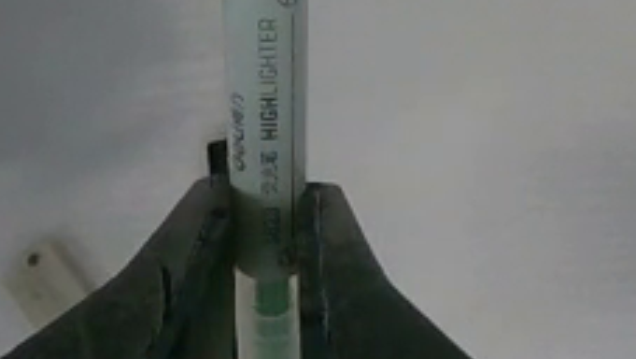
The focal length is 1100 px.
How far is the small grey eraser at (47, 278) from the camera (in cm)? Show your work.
True span ≈ 2.2 cm
Edges: (18, 301), (74, 259)
Span in the image = √((74 − 18)² + (301 − 259)²) = 70 px
Depth = focal length × true span / span in the image = 1100 × 2.2 / 70 = 34.6 cm
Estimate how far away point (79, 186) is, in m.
0.358
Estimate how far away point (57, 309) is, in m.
0.349
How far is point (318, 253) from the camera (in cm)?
11.4
